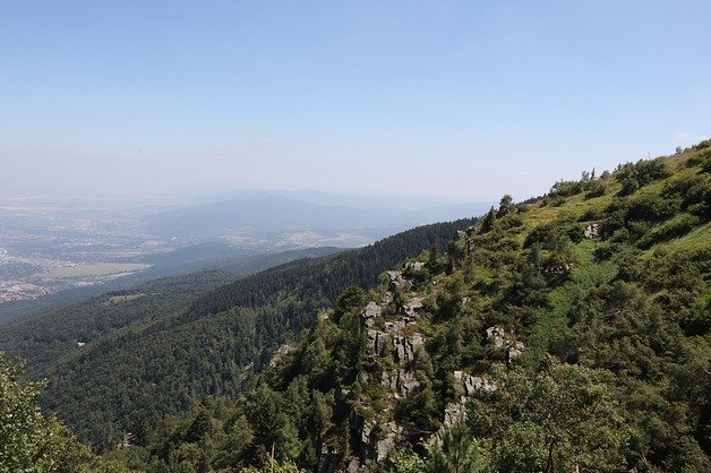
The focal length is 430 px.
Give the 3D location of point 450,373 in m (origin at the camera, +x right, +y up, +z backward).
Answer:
(10.13, -14.74, -45.46)

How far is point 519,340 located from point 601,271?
48.6 feet

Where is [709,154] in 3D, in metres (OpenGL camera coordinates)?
(51.99, 12.02, -62.39)

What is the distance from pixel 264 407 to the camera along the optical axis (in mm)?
55432

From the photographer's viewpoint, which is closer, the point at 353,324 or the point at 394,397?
the point at 394,397

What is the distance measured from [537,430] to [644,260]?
36387 millimetres

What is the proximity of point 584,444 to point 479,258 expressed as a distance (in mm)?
43286

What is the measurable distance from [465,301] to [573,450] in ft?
109

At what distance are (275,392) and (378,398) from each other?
2397 centimetres

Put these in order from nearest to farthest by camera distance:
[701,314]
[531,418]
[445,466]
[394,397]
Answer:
1. [445,466]
2. [531,418]
3. [701,314]
4. [394,397]

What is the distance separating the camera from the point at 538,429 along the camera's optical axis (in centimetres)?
2303

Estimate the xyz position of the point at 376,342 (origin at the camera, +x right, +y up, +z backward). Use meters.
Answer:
(2.70, -13.59, -54.45)

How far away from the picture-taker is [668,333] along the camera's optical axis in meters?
37.0

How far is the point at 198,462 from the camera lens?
74079mm

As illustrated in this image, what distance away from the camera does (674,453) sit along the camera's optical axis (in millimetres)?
26150

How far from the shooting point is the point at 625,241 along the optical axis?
55614 mm

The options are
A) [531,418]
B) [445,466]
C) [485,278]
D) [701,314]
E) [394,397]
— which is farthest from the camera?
[485,278]

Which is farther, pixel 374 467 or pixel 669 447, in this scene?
pixel 374 467

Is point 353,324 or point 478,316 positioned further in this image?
point 353,324

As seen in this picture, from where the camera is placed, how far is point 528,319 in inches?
1956

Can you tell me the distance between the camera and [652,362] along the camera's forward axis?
35519 mm

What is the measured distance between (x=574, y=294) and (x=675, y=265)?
10438mm

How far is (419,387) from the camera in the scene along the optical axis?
47738 mm
